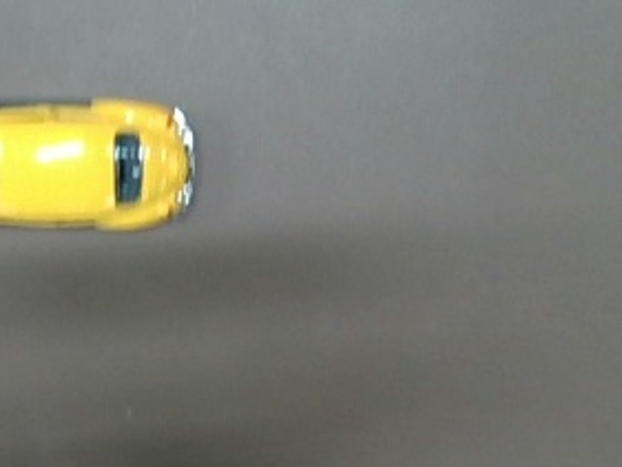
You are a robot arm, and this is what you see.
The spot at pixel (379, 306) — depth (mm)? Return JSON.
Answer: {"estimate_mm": 354}
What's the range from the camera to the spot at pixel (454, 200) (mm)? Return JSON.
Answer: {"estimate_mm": 351}
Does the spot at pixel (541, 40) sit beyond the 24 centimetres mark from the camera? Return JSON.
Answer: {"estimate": true}
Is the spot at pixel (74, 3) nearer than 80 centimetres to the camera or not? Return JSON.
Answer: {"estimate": true}
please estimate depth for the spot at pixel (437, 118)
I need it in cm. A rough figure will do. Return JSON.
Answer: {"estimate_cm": 35}
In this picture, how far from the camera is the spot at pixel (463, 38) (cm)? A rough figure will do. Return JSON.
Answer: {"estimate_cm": 34}
